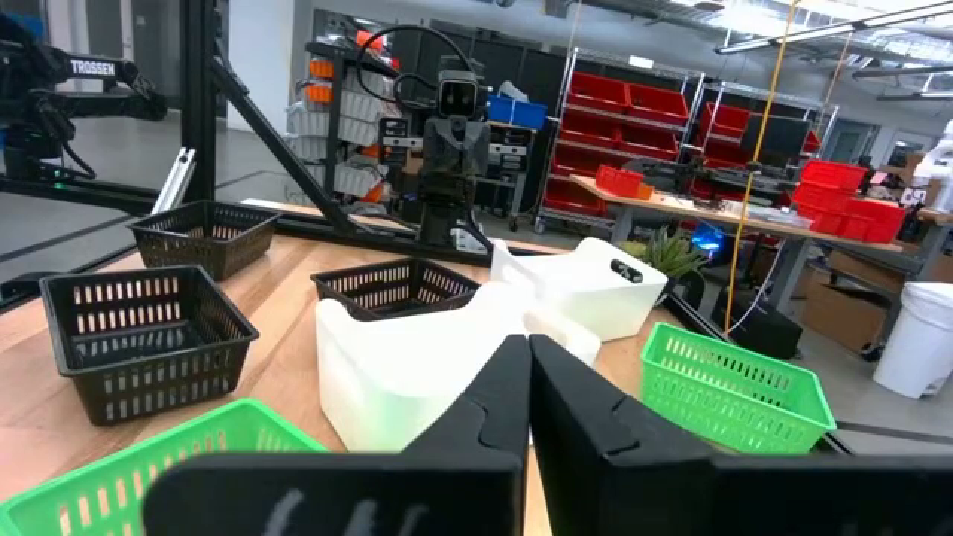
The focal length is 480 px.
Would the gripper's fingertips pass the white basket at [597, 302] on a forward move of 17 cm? no
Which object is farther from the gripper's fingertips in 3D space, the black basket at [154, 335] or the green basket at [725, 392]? the black basket
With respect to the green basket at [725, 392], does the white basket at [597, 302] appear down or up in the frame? up
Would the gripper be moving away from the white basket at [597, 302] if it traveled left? yes
